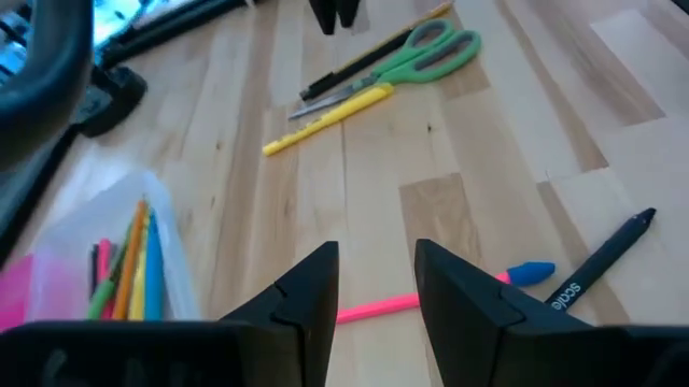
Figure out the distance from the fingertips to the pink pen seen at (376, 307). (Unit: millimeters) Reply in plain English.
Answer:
Looks like 121 millimetres.
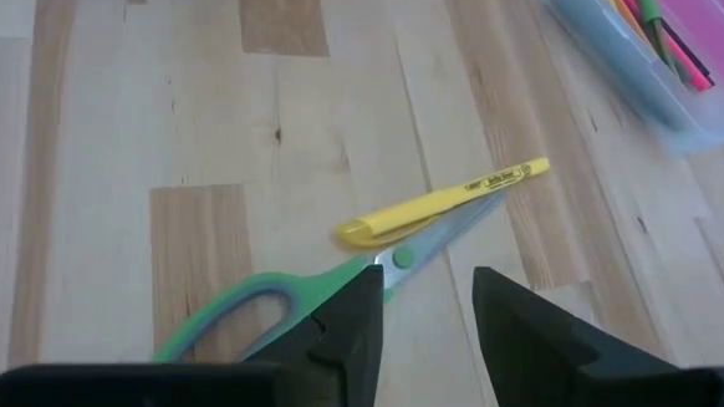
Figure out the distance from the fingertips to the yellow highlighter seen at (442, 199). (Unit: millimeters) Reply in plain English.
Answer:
Looks like 106 millimetres.
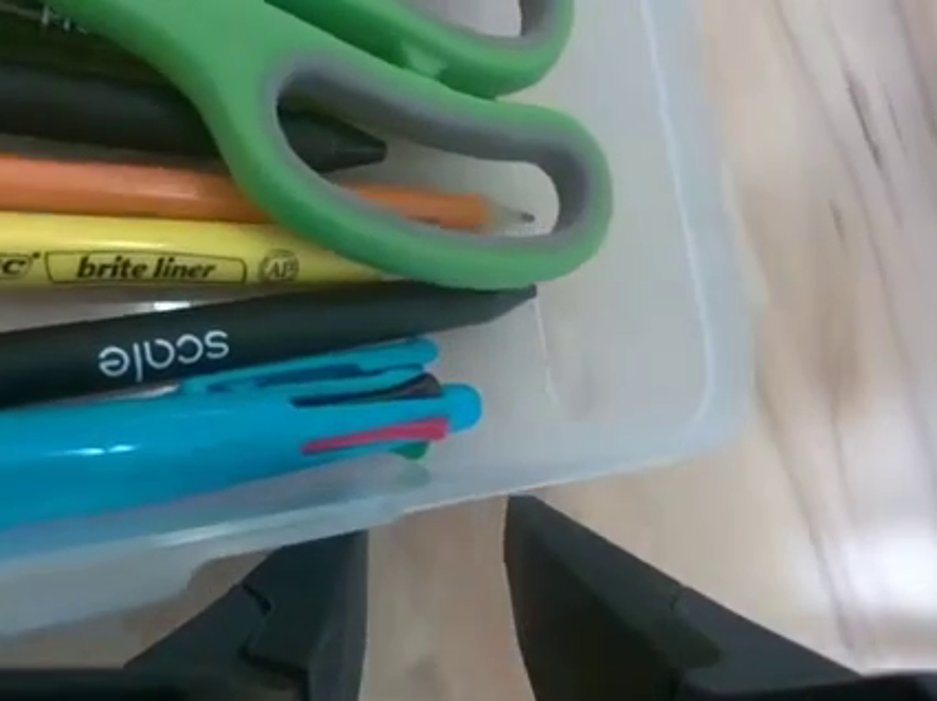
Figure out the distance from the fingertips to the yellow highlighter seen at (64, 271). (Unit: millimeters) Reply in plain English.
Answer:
Looks like 64 millimetres.
